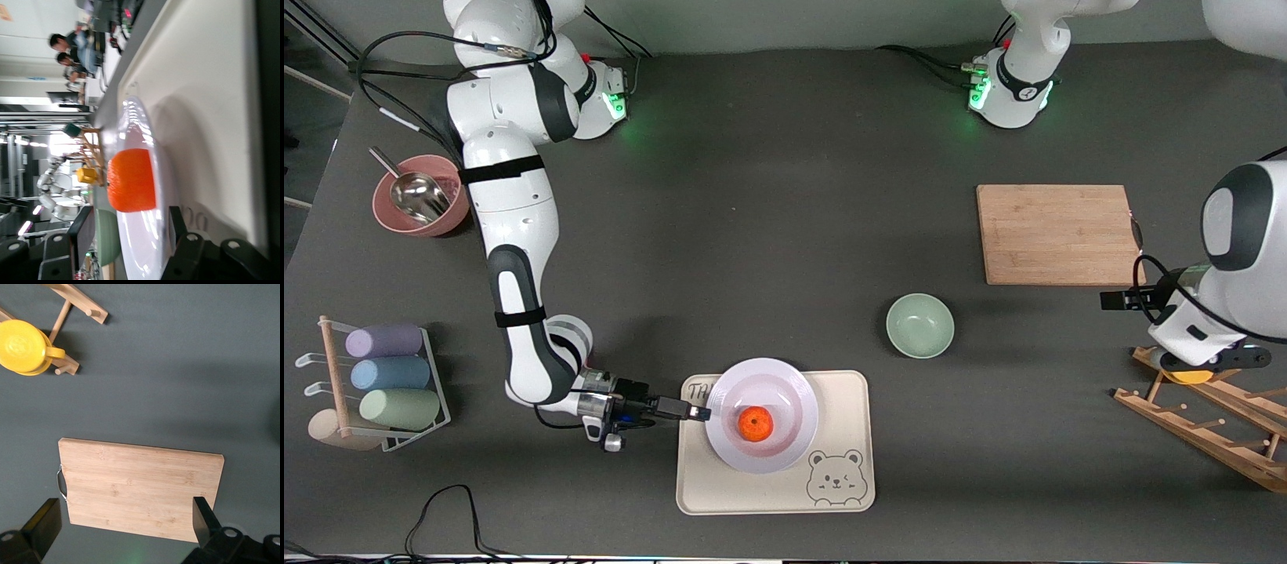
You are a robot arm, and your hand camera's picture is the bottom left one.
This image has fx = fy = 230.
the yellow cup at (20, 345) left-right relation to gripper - left
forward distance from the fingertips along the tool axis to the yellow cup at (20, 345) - 5.7 inches
